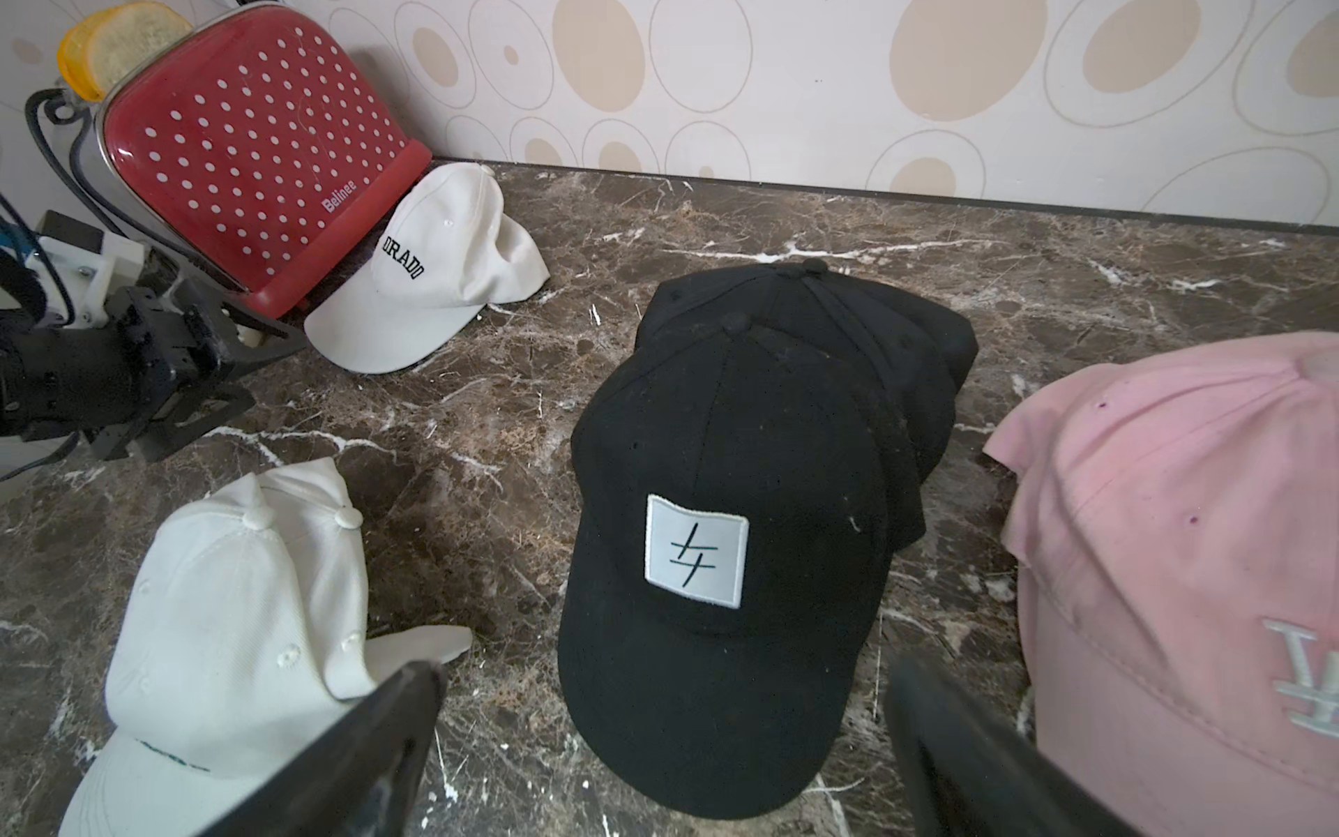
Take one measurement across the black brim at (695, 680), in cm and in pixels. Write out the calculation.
Actual size ~ 15.7 cm
Edges: (558, 647), (842, 716)
Apparent size = sqrt((842 - 558)**2 + (716 - 647)**2) = 292 px
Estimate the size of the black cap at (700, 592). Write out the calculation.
Actual size ~ 21.8 cm
Edges: (622, 778), (806, 344)
Apparent size = sqrt((806 - 622)**2 + (778 - 344)**2) = 471 px
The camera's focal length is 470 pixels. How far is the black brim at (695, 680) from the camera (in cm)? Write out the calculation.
Distance = focal length * actual size / apparent size = 470 * 15.7 / 292 = 25.3 cm
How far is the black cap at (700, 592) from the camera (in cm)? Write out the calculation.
Distance = focal length * actual size / apparent size = 470 * 21.8 / 471 = 21.8 cm
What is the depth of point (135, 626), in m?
0.23
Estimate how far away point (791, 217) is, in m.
0.45
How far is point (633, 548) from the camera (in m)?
0.24
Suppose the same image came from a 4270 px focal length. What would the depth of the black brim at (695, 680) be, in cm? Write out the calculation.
Distance = focal length * actual size / apparent size = 4270 * 15.7 / 292 = 229.6 cm
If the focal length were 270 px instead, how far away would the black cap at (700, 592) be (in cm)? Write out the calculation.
Distance = focal length * actual size / apparent size = 270 * 21.8 / 471 = 12.5 cm
